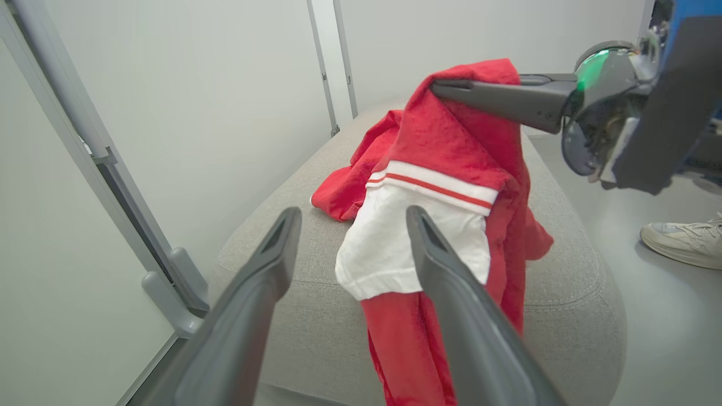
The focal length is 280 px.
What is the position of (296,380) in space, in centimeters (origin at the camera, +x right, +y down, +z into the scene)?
(-9.7, 28.1, 40.7)

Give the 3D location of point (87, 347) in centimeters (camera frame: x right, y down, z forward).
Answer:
(-48.5, 27.2, 45.4)

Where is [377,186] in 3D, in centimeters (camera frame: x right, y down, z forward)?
(1.2, -0.5, 19.9)

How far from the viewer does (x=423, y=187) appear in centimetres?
17.6

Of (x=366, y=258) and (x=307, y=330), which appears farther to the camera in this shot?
(x=307, y=330)

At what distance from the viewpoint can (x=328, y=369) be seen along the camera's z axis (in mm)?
363

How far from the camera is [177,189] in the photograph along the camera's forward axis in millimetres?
643

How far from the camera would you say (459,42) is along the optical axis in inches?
43.55

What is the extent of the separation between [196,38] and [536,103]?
0.820 meters

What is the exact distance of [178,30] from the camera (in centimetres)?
63.3

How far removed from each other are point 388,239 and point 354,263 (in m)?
0.030

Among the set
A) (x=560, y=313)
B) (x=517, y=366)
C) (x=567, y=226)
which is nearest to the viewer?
(x=517, y=366)

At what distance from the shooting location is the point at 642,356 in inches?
18.52

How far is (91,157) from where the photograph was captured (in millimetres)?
477

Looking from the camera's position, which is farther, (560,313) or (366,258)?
(560,313)

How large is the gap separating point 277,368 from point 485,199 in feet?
1.335

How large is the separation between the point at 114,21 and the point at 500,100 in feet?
2.343

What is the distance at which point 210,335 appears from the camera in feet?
0.200

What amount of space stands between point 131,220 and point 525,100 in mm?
696

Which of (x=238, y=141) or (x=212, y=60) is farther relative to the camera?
(x=238, y=141)

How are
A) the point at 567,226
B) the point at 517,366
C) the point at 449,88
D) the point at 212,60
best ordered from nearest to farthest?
the point at 517,366 → the point at 449,88 → the point at 567,226 → the point at 212,60

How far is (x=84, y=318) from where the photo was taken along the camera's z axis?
0.454 metres

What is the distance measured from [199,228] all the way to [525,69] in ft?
4.177
